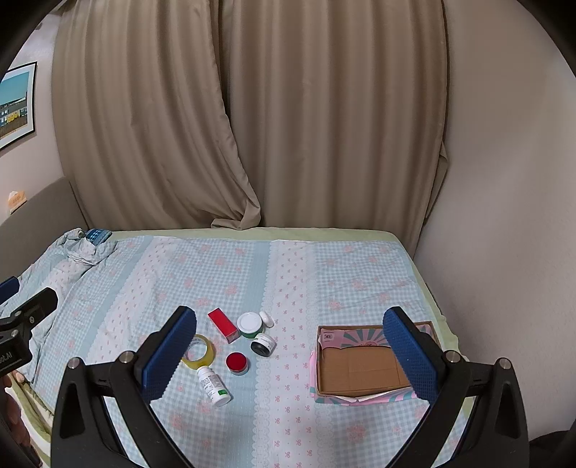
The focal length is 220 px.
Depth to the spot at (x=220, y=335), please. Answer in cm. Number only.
58.8
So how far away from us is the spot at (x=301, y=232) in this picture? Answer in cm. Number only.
100.0
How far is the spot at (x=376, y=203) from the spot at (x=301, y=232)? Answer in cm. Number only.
40.4
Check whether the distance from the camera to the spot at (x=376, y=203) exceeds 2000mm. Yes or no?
no
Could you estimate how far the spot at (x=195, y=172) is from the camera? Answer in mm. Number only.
906
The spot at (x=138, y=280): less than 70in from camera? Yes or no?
yes
